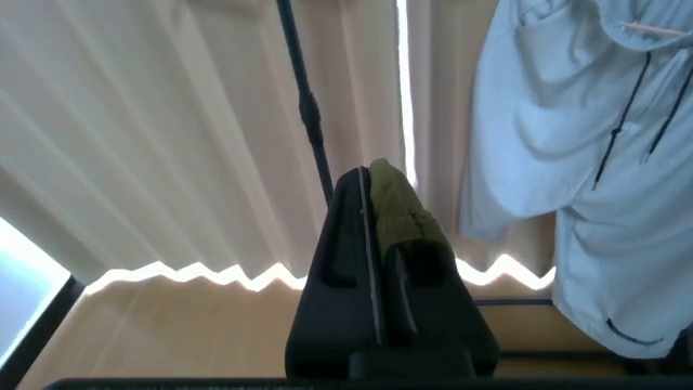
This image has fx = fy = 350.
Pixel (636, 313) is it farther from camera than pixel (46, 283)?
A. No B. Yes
A
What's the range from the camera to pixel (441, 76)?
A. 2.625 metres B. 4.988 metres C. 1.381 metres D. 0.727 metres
D
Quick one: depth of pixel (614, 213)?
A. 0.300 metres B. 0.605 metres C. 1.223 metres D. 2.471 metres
B
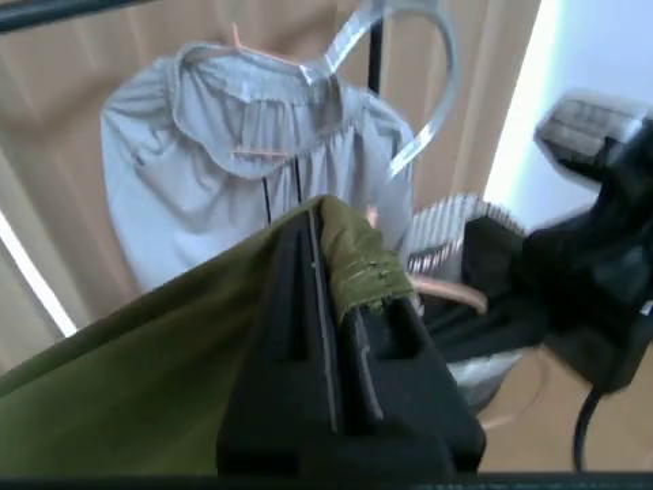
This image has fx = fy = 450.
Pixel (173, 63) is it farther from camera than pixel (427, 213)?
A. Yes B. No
B
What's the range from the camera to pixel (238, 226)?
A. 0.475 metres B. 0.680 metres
B
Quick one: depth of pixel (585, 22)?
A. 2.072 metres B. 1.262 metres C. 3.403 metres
B
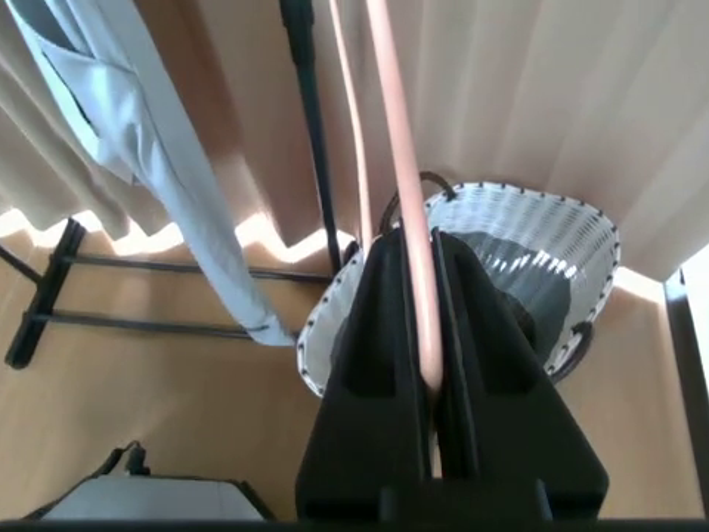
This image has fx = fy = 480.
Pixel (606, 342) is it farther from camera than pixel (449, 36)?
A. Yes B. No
A
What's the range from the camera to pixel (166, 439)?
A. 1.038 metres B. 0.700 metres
A
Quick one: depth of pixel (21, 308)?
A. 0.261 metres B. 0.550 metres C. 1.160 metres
C
